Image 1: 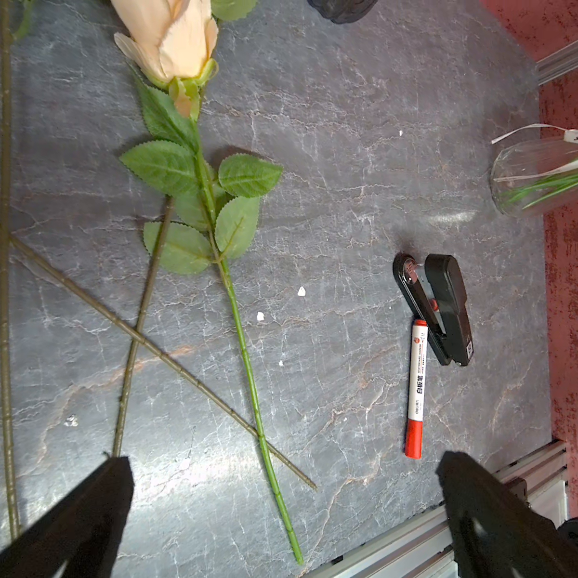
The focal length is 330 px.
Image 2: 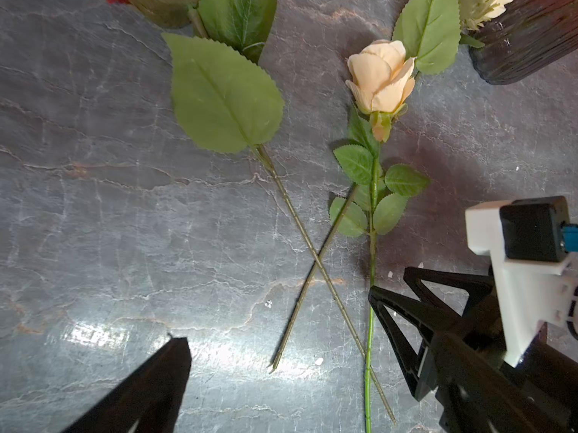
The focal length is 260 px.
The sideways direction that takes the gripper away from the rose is left.
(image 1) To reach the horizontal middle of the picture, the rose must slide right.
